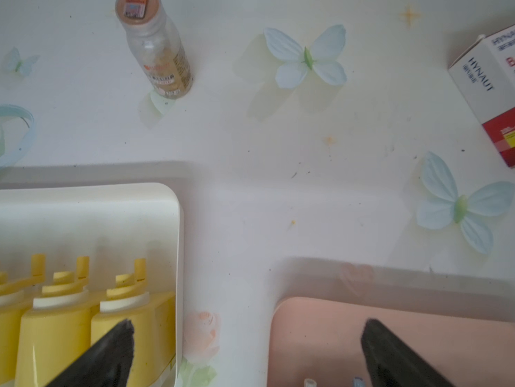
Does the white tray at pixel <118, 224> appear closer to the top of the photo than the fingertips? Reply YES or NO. YES
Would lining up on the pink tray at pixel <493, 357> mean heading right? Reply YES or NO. YES
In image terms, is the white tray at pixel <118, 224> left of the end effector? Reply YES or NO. YES
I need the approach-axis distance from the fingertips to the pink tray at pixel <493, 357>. 8.1 cm
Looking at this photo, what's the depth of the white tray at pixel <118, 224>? 26.2 cm
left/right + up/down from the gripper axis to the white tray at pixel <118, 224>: left: 14.7 cm, then down: 5.6 cm
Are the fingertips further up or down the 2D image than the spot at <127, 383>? up
